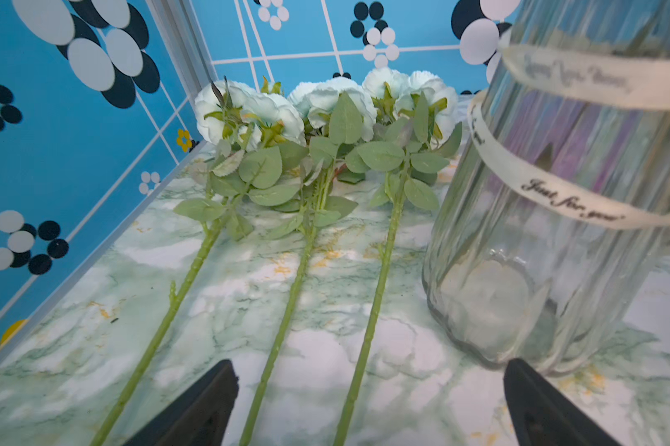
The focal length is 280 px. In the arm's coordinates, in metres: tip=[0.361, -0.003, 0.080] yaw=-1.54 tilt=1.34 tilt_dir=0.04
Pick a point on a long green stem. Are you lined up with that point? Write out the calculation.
Long green stem: at (352, 394)
Spot straight below the gripper: (369, 438)
Gap right in the image: about -0.009 m
Gap up in the image: about 0.019 m
Image right, in the arm's axes = (cos(yaw), sin(yaw)) = (cos(-1.54), sin(-1.54)) = (0.031, -1.000)
Image up, in the arm's axes = (-sin(yaw), cos(yaw)) = (1.000, 0.031)
Move = gap right * image right + gap up * image up = -0.009 * (0.031, -1.000) + 0.019 * (1.000, 0.031) = (0.019, 0.010) m
New position = tip + move = (0.361, -0.003) + (0.019, 0.010) = (0.380, 0.007) m
Distance to move = sqrt(0.019^2 + 0.010^2) = 0.021 m
Lined up (within 0.02 m)? 0.021 >= 0.02, so no
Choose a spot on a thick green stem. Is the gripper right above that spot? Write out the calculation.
Thick green stem: at (217, 226)
Spot straight below the gripper: (369, 438)
Gap right in the image: about -0.123 m
Gap up in the image: about 0.130 m
Image right, in the arm's axes = (cos(yaw), sin(yaw)) = (cos(-1.54), sin(-1.54)) = (0.031, -1.000)
Image up, in the arm's axes = (-sin(yaw), cos(yaw)) = (1.000, 0.031)
Move = gap right * image right + gap up * image up = -0.123 * (0.031, -1.000) + 0.130 * (1.000, 0.031) = (0.126, 0.127) m
New position = tip + move = (0.361, -0.003) + (0.126, 0.127) = (0.487, 0.124) m
Distance to move = sqrt(0.126^2 + 0.127^2) = 0.179 m
Lined up (within 0.02 m)? 0.179 >= 0.02, so no
